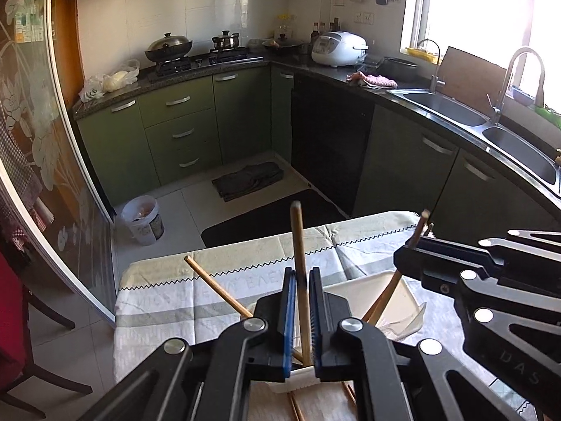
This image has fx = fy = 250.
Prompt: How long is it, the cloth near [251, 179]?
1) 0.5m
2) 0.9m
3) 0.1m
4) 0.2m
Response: 1

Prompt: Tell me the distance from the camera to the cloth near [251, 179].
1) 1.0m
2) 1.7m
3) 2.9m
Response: 2

